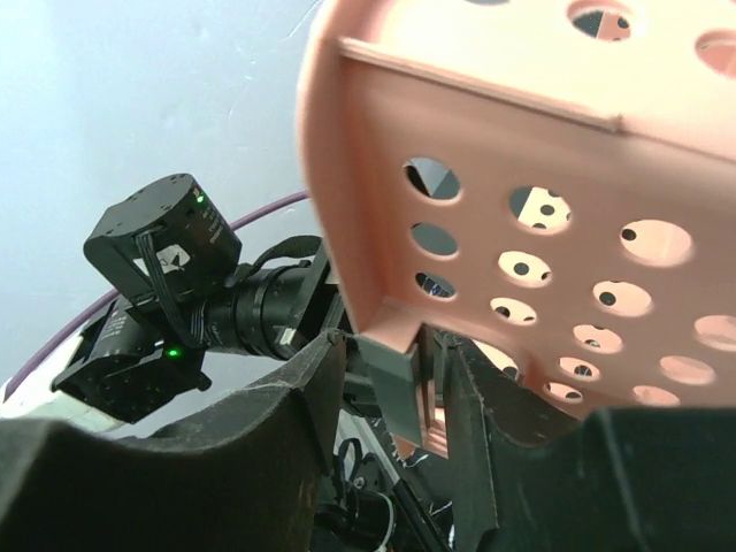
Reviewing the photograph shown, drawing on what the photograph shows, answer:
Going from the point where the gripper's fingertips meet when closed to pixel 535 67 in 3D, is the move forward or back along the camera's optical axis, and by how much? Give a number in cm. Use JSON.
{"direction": "back", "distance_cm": 9.1}

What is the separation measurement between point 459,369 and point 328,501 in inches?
16.54

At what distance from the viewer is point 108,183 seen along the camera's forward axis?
0.642 meters

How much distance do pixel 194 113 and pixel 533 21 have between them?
25.96 inches

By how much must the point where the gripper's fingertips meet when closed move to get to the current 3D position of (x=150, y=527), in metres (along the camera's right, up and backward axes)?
(-0.027, -0.005, 0.100)

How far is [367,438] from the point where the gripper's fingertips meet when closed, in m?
0.537

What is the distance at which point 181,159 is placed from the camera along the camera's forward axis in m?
0.660

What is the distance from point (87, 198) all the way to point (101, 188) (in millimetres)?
20

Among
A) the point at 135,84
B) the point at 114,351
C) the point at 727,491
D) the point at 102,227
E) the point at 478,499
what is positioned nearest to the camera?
the point at 727,491

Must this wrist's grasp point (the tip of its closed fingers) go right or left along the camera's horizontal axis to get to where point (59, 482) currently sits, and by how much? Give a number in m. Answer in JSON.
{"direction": "left", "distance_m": 0.029}

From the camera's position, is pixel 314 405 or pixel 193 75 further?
pixel 193 75

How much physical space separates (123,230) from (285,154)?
447 mm

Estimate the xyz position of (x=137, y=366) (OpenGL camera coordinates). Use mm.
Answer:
(-139, -55, -316)

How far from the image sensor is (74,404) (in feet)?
1.109

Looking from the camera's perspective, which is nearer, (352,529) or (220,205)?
(352,529)

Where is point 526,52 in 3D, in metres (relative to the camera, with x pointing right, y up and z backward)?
(0.019, 0.027, -0.059)

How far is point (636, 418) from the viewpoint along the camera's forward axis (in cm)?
3.2

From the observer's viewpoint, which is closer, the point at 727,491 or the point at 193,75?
the point at 727,491

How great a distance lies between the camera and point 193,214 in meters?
0.281

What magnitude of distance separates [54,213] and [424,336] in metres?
0.648

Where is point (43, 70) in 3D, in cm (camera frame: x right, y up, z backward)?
(-36.0, 22.9, -59.1)

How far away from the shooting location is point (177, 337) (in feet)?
1.059

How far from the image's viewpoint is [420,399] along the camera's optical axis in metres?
0.143

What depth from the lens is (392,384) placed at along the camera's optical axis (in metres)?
0.138

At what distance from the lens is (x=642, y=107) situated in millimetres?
55

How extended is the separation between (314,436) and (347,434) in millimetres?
604

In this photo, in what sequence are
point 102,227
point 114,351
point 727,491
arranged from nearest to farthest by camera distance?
point 727,491, point 102,227, point 114,351
